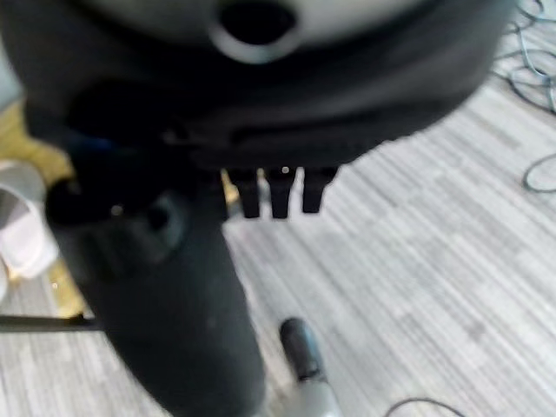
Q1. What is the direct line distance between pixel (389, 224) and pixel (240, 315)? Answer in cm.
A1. 56.6 cm

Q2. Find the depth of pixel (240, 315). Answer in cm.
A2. 10.3 cm

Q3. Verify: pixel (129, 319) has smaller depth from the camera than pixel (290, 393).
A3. yes

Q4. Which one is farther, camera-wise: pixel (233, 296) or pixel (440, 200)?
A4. pixel (440, 200)

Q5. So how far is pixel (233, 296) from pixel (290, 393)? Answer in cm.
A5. 53.4 cm

